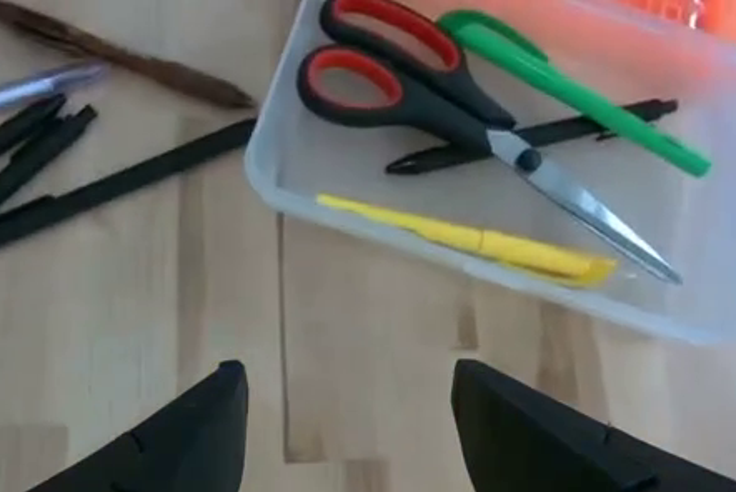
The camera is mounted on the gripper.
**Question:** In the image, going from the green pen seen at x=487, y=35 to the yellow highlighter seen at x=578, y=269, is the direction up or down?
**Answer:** down

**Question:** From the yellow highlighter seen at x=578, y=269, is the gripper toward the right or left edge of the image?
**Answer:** left

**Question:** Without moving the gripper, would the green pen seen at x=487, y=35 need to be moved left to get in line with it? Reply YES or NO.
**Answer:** YES

